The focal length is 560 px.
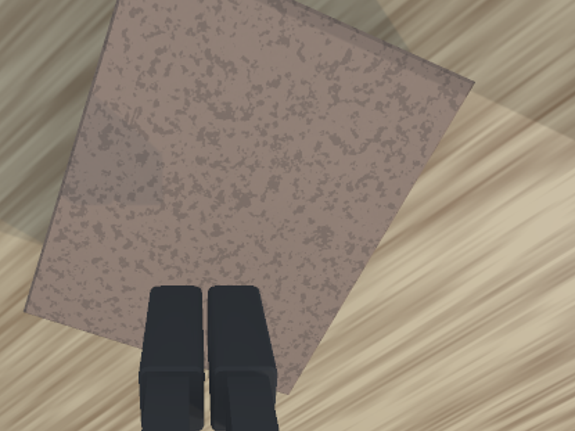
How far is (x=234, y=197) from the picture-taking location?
13.8 cm

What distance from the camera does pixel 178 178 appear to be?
134 millimetres

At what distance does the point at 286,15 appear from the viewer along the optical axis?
0.406 feet

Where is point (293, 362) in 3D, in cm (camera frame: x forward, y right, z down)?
(16.0, 0.1, 4.2)

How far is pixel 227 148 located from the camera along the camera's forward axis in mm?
133

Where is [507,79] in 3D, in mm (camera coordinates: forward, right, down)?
(179, 63, -39)

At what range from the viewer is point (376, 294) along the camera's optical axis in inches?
7.96

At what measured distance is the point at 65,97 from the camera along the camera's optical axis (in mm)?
159

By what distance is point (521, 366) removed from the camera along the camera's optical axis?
22.4 cm

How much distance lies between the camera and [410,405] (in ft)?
0.738

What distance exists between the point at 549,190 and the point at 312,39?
0.356 feet

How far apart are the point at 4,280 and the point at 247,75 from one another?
115mm

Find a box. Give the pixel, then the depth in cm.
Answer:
[233,155], 13.4 cm
